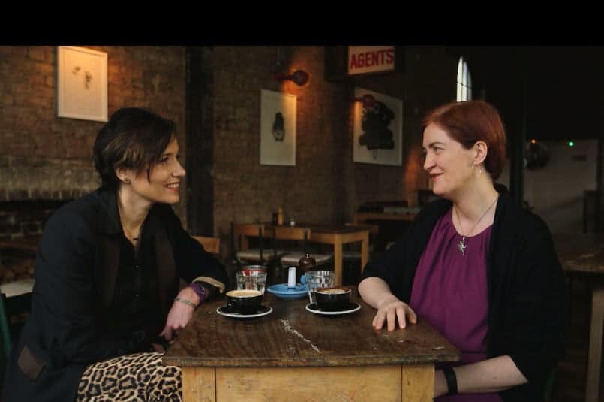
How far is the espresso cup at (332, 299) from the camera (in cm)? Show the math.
Edge pixels: (314, 299), (351, 298)
Actual size ≈ 11.1 cm
Size in the image = √((351 − 314)² + (299 − 298)²) = 37 px
Focal length ≈ 510 px
Depth = focal length × actual size ÷ size in the image = 510 × 11.1 ÷ 37 = 153.0 cm
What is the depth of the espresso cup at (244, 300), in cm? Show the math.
Edge pixels: (226, 302), (262, 302)
Actual size ≈ 10.6 cm
Size in the image = 262 − 226 = 36 px
Depth = focal length × actual size ÷ size in the image = 510 × 10.6 ÷ 36 = 150.2 cm
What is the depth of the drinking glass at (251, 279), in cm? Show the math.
Edge pixels: (236, 281), (266, 281)
Actual size ≈ 10.1 cm
Size in the image = 266 − 236 = 30 px
Depth = focal length × actual size ÷ size in the image = 510 × 10.1 ÷ 30 = 171.7 cm
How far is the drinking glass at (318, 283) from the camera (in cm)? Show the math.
Edge pixels: (300, 281), (334, 281)
Actual size ≈ 11.2 cm
Size in the image = 334 − 300 = 34 px
Depth = focal length × actual size ÷ size in the image = 510 × 11.2 ÷ 34 = 168.0 cm
